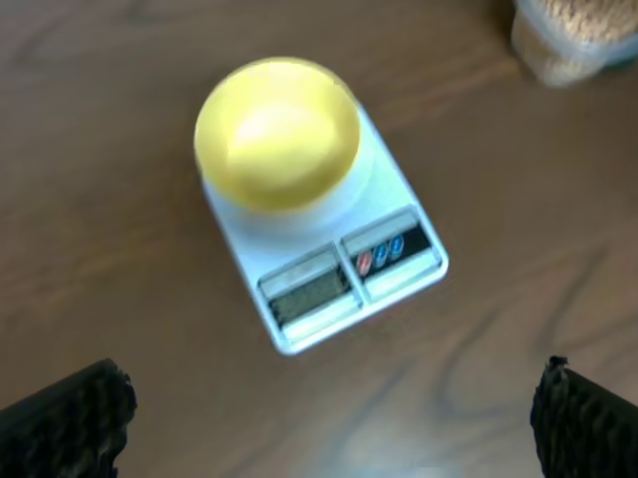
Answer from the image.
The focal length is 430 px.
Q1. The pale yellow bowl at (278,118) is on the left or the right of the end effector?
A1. left

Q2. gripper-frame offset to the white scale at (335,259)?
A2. left: 0.001 meters; down: 0.093 meters; forward: 0.230 meters

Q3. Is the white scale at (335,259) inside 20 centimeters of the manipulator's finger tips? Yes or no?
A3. no

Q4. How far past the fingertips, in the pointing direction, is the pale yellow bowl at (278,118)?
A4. 0.281 meters

